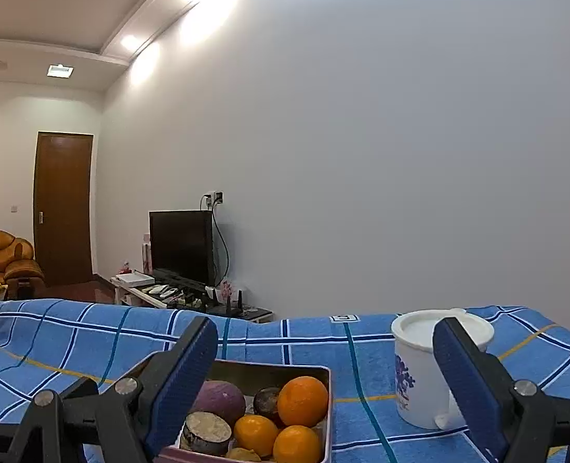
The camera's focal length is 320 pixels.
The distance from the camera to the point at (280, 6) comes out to 1.64 m.
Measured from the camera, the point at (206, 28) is 2.17 m away.
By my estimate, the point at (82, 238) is 3.93 m from the camera.
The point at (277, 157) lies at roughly 1.66 m from the camera.
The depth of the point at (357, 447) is 0.23 m.
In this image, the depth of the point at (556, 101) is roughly 0.77 m.
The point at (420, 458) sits 0.20 m from the camera.
